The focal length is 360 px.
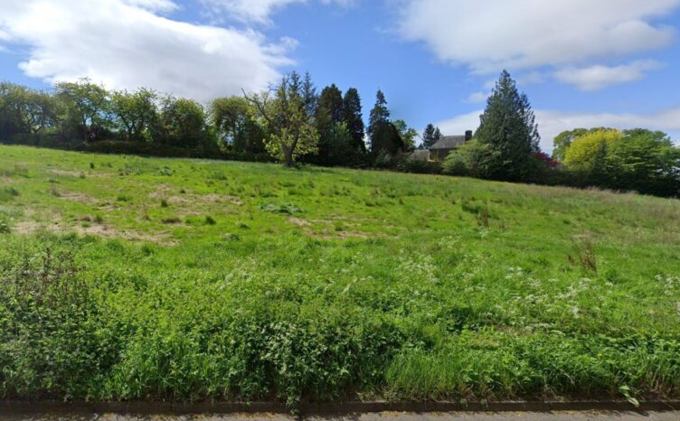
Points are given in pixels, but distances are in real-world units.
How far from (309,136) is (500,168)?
35176mm

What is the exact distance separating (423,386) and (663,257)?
11.5m

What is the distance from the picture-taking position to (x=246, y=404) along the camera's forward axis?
12.8ft

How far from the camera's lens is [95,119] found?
52461mm

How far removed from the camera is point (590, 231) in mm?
16609

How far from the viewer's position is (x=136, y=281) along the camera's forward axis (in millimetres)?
6304

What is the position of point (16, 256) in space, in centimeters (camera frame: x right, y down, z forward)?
(-581, 81, 678)

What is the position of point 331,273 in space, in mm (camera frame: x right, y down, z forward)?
(-172, 1335, 7821)

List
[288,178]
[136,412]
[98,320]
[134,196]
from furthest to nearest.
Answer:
[288,178] > [134,196] > [98,320] > [136,412]

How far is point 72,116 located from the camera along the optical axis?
4995 cm

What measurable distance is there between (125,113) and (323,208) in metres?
48.6

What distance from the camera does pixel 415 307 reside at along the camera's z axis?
5.91m

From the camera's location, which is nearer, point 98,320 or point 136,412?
point 136,412

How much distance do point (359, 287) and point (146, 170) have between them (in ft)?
74.6

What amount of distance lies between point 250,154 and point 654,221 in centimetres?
4742

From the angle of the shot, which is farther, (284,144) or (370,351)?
(284,144)

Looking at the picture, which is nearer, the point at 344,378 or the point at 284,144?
the point at 344,378

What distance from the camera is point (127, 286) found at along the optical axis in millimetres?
5942

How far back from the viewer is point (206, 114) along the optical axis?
59.6 metres

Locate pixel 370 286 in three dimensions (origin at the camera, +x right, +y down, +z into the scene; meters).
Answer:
(0.55, 1.36, 6.52)

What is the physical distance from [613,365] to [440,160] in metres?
76.1

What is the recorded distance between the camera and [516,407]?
4034 millimetres

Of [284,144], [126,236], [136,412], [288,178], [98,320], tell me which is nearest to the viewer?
[136,412]
